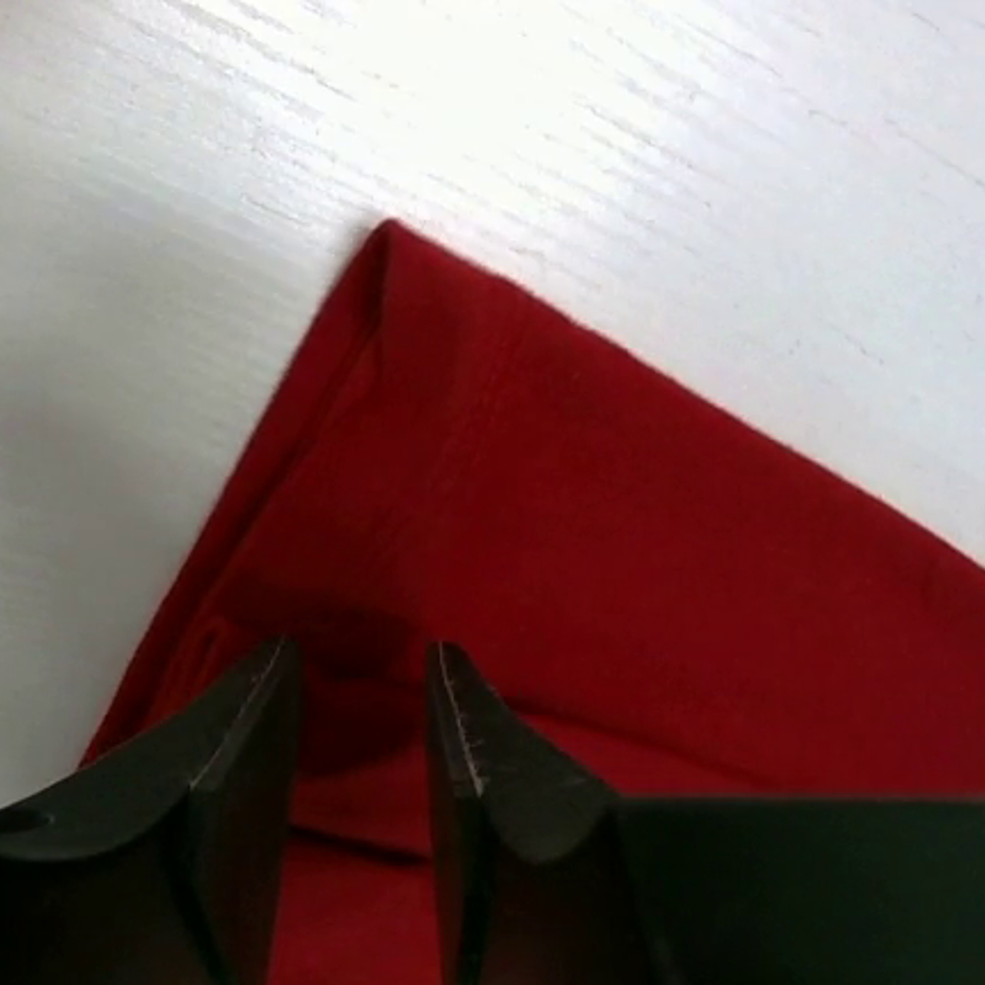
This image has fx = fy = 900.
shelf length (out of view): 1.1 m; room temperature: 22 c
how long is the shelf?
1.1 m
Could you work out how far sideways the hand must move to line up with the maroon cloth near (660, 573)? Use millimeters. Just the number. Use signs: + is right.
58
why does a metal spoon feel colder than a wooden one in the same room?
metal conducts heat away from your hand faster than wood does.
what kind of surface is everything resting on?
a white, wood-grained surface
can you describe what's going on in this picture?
a piece of red fabric with some folds lies on a pale surface with a grain pattern. two dark gripper fingers reach in from the bottom, over the fabric. bright light reflects off the surface near the top.
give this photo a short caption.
gripper fingers over folded red fabric
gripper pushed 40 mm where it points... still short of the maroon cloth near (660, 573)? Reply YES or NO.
NO
